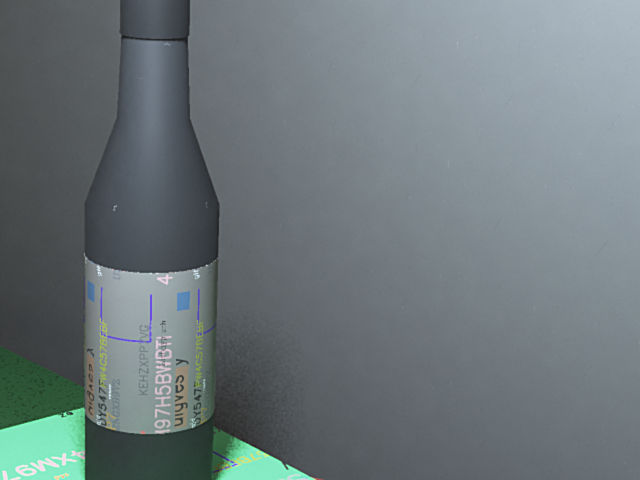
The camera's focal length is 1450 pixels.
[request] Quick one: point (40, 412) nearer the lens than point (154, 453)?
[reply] No
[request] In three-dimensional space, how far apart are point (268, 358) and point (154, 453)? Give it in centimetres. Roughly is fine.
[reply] 33 cm
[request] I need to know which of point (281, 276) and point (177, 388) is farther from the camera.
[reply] Point (281, 276)
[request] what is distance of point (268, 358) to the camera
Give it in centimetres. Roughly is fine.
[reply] 98 cm
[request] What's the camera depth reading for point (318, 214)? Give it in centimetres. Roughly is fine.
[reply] 92 cm
